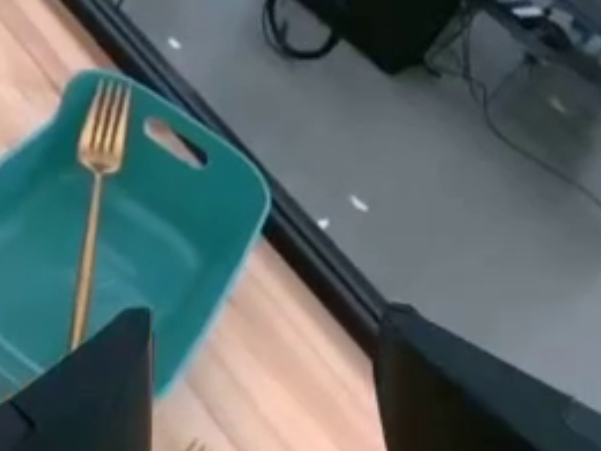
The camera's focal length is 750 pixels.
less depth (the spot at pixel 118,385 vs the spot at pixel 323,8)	the spot at pixel 118,385
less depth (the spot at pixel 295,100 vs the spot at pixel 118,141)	the spot at pixel 118,141
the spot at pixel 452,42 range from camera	2.89 m
